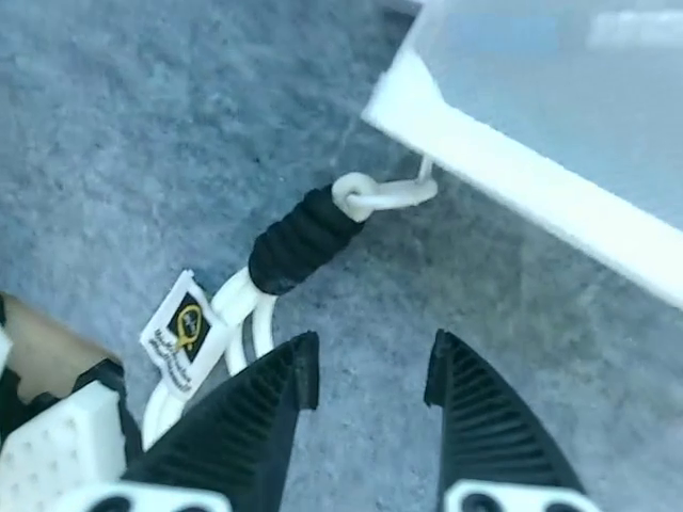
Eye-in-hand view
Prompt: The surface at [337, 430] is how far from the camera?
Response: 0.150m.

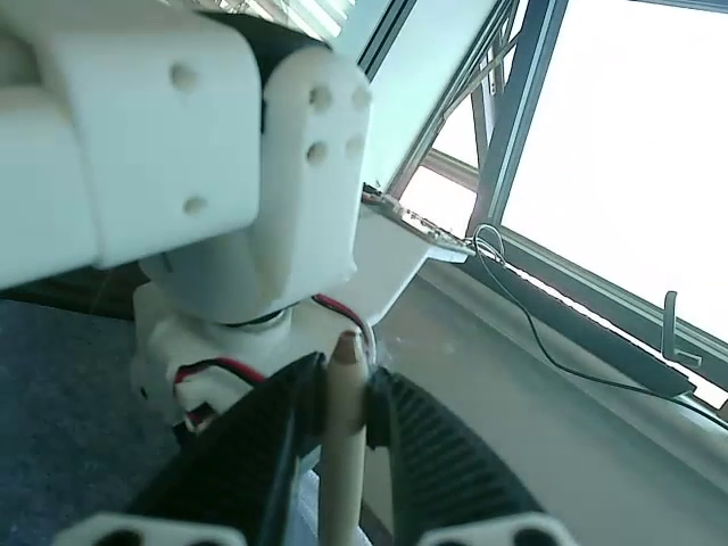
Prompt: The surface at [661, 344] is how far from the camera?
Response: 0.750m.

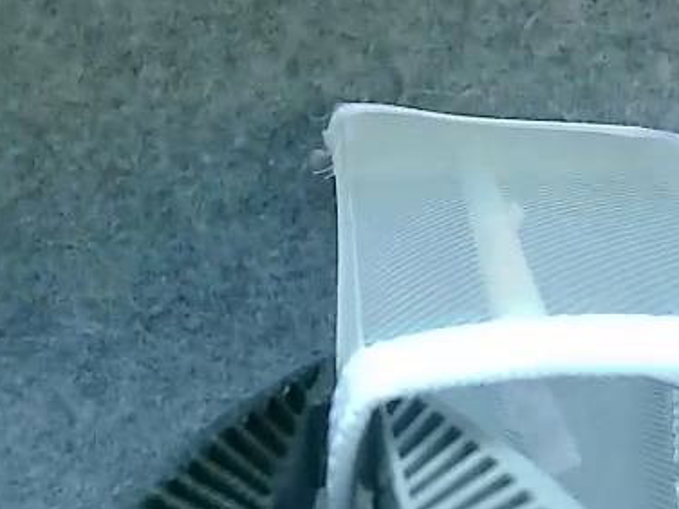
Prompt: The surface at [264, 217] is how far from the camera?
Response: 0.316m.

